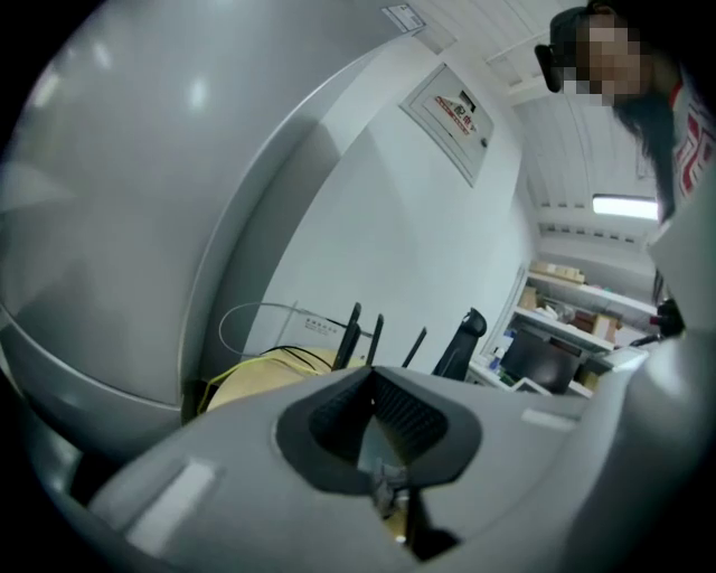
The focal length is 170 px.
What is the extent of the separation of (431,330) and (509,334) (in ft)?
4.479

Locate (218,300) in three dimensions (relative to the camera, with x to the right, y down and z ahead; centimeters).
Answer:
(-54.6, 6.0, 52.7)

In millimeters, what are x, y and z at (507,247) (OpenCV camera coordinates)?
(1311, -333, 1231)

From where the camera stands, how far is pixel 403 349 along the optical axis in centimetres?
69.5

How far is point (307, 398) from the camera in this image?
6.6 centimetres

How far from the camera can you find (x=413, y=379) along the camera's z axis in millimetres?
84

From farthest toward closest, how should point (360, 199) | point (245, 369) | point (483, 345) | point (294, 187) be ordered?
point (483, 345)
point (294, 187)
point (360, 199)
point (245, 369)

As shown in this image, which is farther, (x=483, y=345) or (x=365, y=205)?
(x=483, y=345)

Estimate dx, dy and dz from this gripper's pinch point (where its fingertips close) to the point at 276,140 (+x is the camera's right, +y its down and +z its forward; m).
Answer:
(-0.112, -0.230, 0.046)

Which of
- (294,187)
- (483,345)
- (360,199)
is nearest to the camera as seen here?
(360,199)

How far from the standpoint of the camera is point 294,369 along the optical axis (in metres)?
0.334

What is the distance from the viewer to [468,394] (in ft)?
0.207

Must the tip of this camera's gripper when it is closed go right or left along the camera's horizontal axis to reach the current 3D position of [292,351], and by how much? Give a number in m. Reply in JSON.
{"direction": "left", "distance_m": 0.182}

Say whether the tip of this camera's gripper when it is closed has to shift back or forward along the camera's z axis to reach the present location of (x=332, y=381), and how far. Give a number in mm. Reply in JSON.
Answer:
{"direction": "back", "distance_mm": 24}

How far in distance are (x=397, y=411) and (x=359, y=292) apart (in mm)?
476

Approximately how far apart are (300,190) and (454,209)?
61.0 centimetres

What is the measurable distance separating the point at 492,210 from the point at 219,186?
3.457ft

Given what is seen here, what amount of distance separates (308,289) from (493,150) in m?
1.165

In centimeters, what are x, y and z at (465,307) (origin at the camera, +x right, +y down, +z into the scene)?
(54.0, 11.8, 79.5)

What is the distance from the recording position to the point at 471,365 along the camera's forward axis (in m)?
1.180

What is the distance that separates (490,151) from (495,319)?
1502mm

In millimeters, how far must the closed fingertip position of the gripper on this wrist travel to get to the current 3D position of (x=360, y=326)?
485

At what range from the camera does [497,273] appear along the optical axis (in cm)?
123.3

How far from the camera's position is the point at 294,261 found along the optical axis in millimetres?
453

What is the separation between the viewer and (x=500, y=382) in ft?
3.191

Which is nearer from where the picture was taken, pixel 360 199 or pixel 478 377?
pixel 360 199

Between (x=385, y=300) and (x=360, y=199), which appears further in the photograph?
(x=385, y=300)
